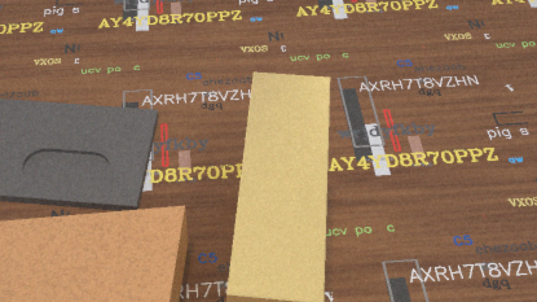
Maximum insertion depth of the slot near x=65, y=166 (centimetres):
0.4
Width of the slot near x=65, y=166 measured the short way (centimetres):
3.3
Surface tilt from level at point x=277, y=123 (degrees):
0
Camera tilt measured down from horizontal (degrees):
50
